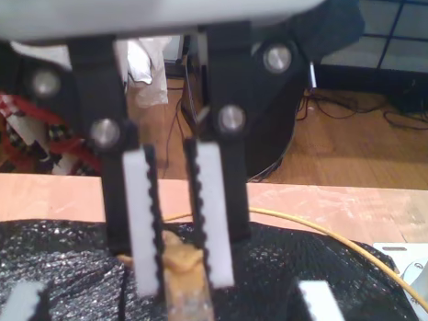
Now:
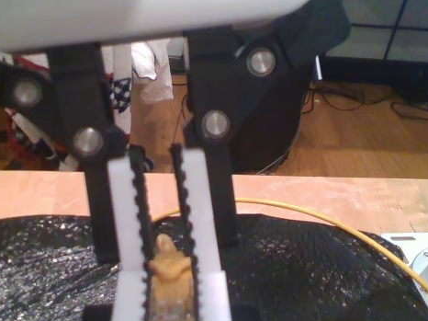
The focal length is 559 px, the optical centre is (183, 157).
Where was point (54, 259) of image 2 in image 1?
[48, 264]
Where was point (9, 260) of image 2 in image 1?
[3, 264]
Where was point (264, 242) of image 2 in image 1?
[258, 250]
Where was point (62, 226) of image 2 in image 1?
[56, 231]
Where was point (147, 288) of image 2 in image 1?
moved
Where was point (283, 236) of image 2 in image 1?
[276, 245]
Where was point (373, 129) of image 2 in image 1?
[366, 137]
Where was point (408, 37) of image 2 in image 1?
[402, 46]
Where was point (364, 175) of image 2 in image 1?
[356, 183]
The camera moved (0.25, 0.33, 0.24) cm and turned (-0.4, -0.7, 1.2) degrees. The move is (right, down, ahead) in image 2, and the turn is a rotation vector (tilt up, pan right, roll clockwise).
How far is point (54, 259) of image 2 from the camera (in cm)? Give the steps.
In image 1: (48, 264)
Lens distortion: small
With the camera's turn undone = (48, 264) rotated by (0.4, 0.7, -1.2) degrees = (58, 262)
Disparity in x = 58 − 54 = 4 px, too small to triangulate
Depth by eye ≈ 49.1 cm
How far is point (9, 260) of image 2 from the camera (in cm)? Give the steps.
In image 1: (3, 264)
Lens distortion: small
With the camera's turn undone = (3, 264) rotated by (0.4, 0.7, -1.2) degrees = (13, 263)
Disparity in x = 13 − 9 = 4 px, too small to triangulate
Depth by eye ≈ 48.6 cm
